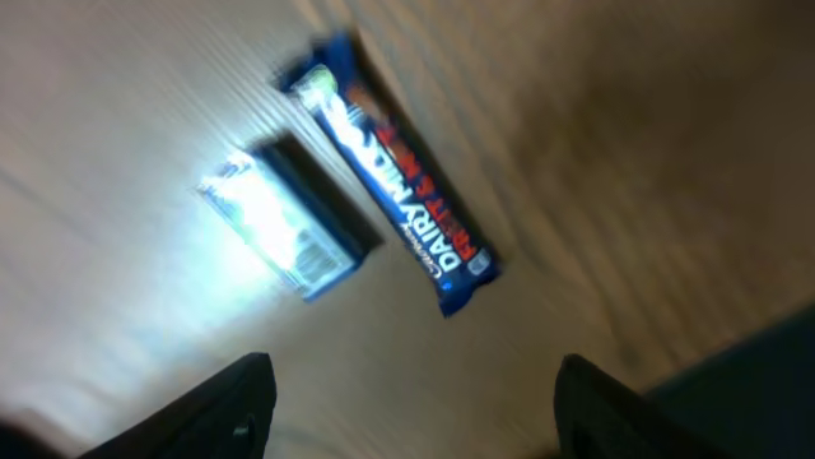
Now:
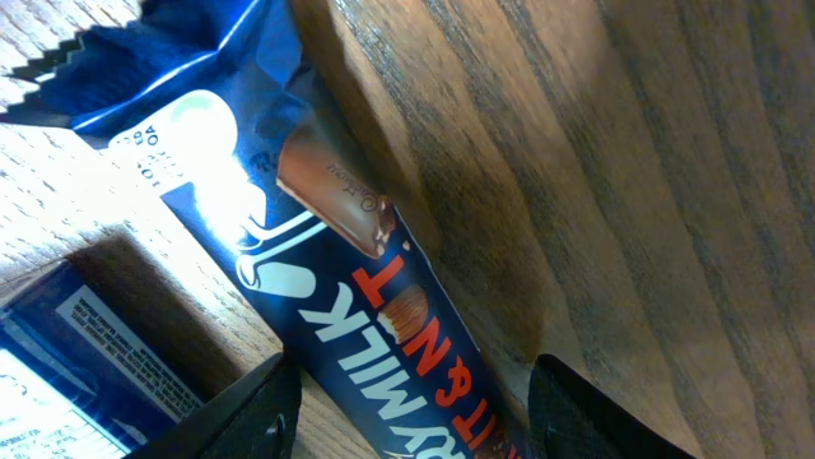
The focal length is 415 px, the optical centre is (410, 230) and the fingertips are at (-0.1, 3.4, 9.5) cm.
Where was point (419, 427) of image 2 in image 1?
[411, 205]
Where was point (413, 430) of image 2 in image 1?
[409, 207]
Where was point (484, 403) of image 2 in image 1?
[441, 200]
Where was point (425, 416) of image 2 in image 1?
[413, 198]
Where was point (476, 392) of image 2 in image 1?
[437, 193]
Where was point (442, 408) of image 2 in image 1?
[420, 195]
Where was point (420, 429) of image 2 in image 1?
[412, 206]
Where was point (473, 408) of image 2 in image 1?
[435, 199]
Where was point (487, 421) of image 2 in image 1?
[444, 209]
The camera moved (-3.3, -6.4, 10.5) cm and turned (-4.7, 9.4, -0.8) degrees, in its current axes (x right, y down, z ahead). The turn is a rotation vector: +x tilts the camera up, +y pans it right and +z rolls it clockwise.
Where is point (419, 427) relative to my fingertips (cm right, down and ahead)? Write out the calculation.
Same point in image 1: (411, 205)
Lens distortion: small
Corrected for the turn = (411, 205) rotated by (4.7, -9.4, 0.8) degrees = (343, 169)
Parallax in y = 169 − 427 = -258 px
Pixels from centre = 169 − 230 = -61 px
Depth = (focal length × move down − pixels from centre × move ahead) ÷ parallax = (415 × (-6.4) − (-61) × 10.5) ÷ (-258) = (-2656 − (-640.5)) ÷ (-258) = -2015.5 ÷ (-258) = 7.8 cm
Right of the camera = (x − centre x) × depth ÷ focal length = (419 − 410) × 7.8 ÷ 415 = 0.2 cm
Down from the camera = (y − centre y) × depth ÷ focal length = (427 − 230) × 7.8 ÷ 415 = 3.7 cm
From the fingertips = (right, down, depth) − fingertips = (0.2, 3.7, 7.8) − (-0.1, 3.4, 9.5) = (0.3, 0.3, -1.7) cm
If I closed now, would that point be between the fingertips? yes
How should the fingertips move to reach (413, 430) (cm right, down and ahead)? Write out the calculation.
Same point in image 1: (409, 207)
Lens distortion: small
Corrected for the turn = (409, 207) rotated by (4.7, -9.4, 0.8) degrees = (341, 171)
Parallax in y = 171 − 430 = -259 px
Pixels from centre = 171 − 230 = -59 px
Depth = (focal length × move down − pixels from centre × move ahead) ÷ parallax = (415 × (-6.4) − (-59) × 10.5) ÷ (-259) = (-2656 − (-619.5)) ÷ (-259) = -2036.5 ÷ (-259) = 7.9 cm
Right of the camera = (x − centre x) × depth ÷ focal length = (413 − 410) × 7.9 ÷ 415 = 0.1 cm
Down from the camera = (y − centre y) × depth ÷ focal length = (430 − 230) × 7.9 ÷ 415 = 3.8 cm
From the fingertips = (right, down, depth) − fingertips = (0.1, 3.8, 7.9) − (-0.1, 3.4, 9.5) = (0.2, 0.4, -1.6) cm
If I closed now, would that point be between the fingertips? yes
